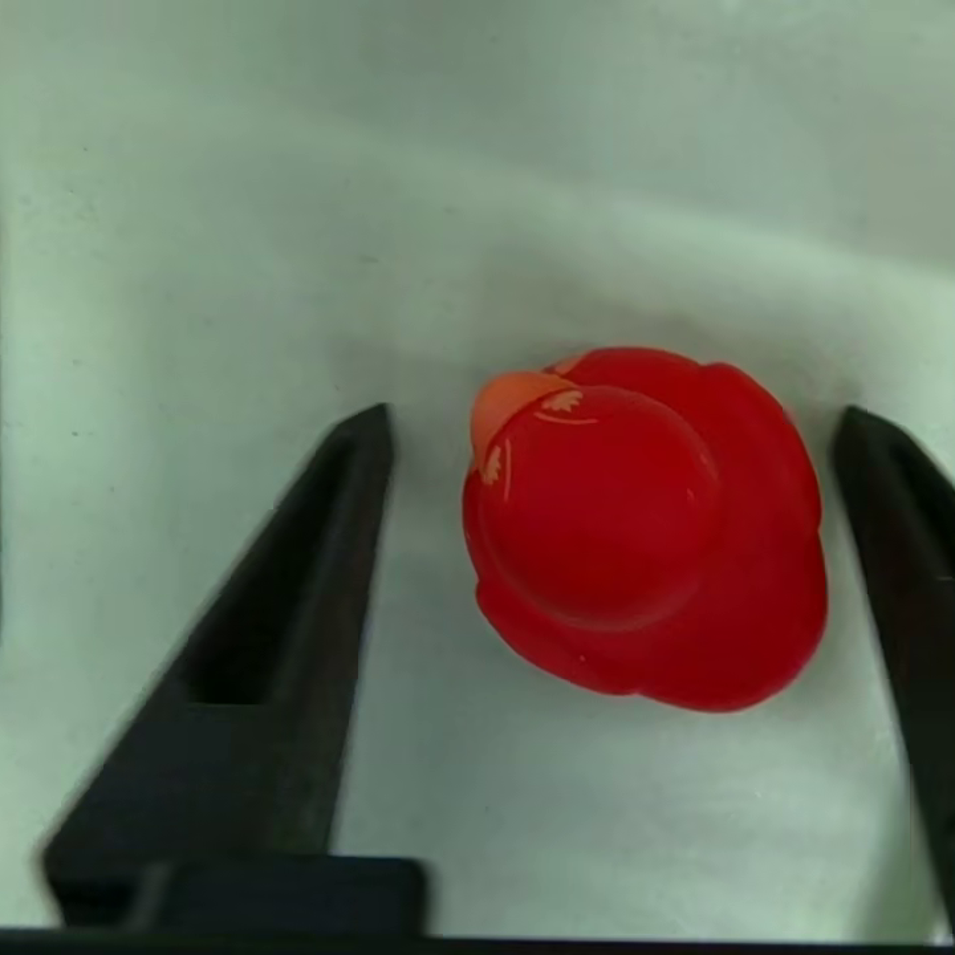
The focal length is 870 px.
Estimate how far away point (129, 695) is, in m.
0.137
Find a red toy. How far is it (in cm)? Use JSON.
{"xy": [642, 502], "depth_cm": 9.7}
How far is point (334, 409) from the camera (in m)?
0.130
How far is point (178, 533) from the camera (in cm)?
13.3
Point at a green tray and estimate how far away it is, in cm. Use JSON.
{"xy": [348, 200], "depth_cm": 12.6}
